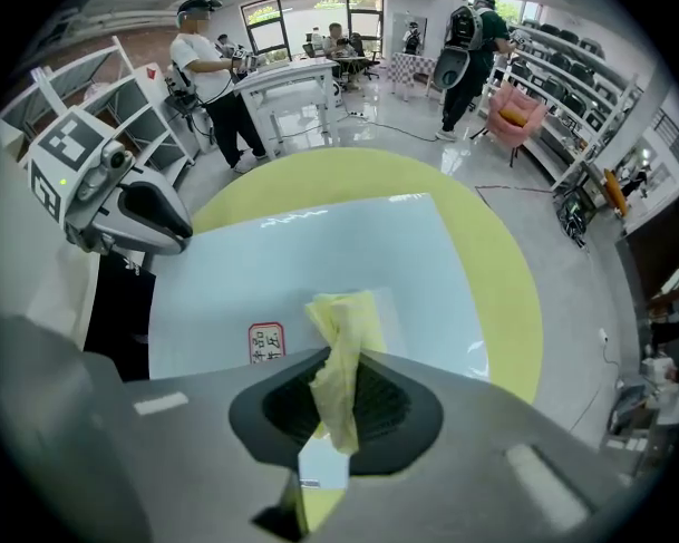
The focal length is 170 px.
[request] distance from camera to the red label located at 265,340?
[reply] Looks like 11.3 cm.
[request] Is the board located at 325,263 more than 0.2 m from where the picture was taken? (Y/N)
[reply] N
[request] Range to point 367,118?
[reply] I'd say 160.6 cm.
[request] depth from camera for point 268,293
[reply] Roughly 12.6 cm.
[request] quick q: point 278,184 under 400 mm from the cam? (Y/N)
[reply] Y
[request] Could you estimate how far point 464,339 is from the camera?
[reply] Somewhere near 10.4 cm.
